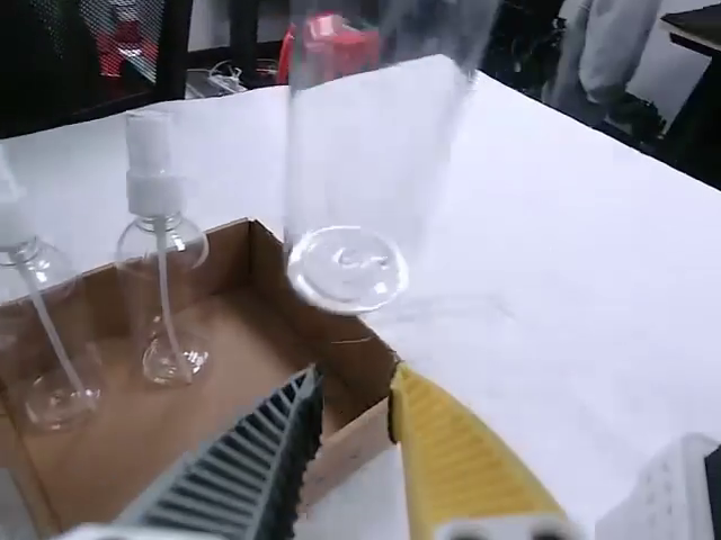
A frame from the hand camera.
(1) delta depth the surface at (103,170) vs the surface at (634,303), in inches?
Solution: 2.8
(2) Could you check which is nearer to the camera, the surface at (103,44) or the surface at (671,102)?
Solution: surface at (103,44)
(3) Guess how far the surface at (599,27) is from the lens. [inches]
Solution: 61.7
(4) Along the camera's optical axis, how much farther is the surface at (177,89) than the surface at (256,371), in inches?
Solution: 16.4
